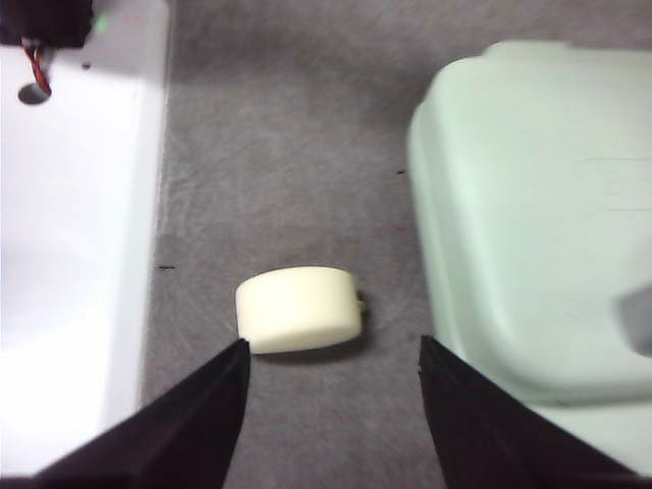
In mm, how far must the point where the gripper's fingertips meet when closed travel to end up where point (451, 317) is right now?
90

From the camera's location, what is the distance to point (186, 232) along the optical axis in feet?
0.877

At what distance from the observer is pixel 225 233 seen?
26.9cm

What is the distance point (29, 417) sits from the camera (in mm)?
220

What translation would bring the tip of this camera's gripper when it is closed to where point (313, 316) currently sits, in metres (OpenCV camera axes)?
(-0.011, 0.005, 0.091)

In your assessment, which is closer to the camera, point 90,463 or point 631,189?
point 90,463

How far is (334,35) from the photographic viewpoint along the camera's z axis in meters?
0.346

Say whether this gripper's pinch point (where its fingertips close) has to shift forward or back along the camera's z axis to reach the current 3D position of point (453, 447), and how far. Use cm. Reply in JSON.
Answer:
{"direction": "back", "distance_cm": 2.7}

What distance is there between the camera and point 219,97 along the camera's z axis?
0.310 meters

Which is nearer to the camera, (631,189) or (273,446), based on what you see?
(631,189)

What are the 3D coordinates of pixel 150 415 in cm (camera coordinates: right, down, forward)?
(-3.3, 3.1, 8.3)

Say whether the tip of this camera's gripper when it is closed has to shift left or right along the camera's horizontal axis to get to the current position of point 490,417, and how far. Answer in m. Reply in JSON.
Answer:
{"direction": "right", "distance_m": 0.026}

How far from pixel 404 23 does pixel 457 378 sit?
0.330m

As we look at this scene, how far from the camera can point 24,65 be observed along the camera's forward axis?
305 millimetres

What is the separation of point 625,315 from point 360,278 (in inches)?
5.26

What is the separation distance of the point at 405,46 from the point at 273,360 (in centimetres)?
25.0

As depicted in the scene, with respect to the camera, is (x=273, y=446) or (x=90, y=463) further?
(x=273, y=446)

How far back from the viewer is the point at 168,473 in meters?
0.076

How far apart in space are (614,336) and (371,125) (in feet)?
0.653

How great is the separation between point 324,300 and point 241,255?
0.231 feet

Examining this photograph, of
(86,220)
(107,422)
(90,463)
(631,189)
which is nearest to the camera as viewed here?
(90,463)

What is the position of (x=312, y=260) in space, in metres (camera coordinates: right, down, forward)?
(-0.013, 0.010, 0.268)

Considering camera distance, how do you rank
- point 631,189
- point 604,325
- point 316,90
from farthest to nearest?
1. point 316,90
2. point 631,189
3. point 604,325

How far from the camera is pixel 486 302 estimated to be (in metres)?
0.176

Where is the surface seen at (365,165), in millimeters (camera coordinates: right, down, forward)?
(20, -51, 299)

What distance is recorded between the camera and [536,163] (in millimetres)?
203

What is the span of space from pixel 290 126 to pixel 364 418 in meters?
0.187
